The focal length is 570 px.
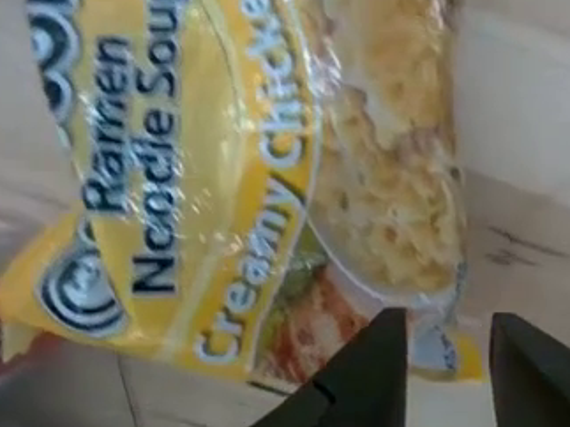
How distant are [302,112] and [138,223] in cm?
4.2

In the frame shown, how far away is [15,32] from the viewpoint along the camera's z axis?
0.185m

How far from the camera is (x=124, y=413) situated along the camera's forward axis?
7.79 inches

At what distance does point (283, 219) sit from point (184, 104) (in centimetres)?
3.2

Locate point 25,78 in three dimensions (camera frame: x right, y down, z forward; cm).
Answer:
(-7.4, -3.9, 18.6)

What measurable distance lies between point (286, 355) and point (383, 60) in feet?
0.230

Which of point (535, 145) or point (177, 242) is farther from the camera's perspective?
point (535, 145)

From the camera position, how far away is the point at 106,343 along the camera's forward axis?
0.422 ft

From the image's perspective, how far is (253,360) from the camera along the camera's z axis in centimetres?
13.1

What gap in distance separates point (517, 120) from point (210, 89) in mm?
90

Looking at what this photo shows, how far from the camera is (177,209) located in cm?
12.9

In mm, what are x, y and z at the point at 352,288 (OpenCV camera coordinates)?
(16, 17, 132)

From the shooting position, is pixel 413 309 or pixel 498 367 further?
pixel 413 309

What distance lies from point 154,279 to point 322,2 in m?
0.070

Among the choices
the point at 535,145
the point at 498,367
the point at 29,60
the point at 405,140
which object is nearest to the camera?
the point at 498,367

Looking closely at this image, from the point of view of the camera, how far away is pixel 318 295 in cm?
13.2

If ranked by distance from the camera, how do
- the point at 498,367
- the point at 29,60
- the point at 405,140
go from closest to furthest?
the point at 498,367, the point at 405,140, the point at 29,60

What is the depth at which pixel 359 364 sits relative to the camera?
0.254ft

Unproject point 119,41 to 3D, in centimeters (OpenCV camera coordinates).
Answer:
(-3.4, -3.6, 13.0)

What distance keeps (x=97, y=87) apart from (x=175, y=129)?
1.8 cm

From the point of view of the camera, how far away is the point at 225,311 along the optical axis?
13.0 centimetres

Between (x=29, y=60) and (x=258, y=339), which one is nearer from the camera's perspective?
(x=258, y=339)

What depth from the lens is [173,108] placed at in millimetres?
130
